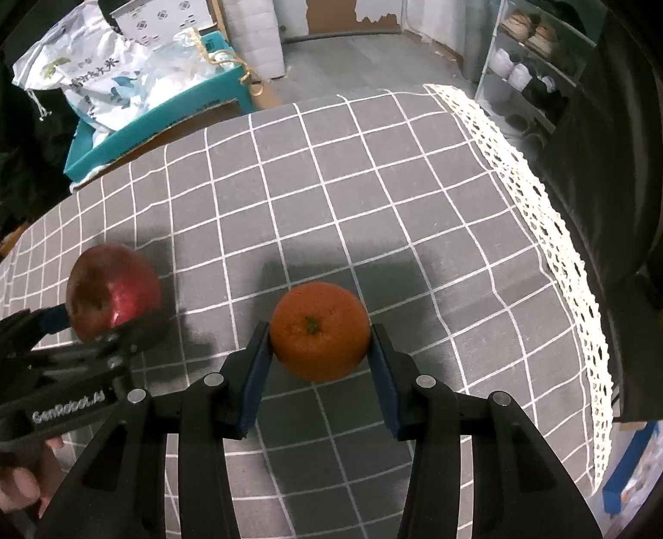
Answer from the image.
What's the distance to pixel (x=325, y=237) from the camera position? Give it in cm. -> 17.2
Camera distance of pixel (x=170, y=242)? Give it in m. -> 0.175
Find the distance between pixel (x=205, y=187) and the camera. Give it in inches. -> 7.2
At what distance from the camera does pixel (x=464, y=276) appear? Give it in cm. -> 14.8
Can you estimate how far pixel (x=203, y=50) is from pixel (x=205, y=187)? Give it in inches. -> 10.2
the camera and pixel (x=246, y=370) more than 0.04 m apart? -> Yes
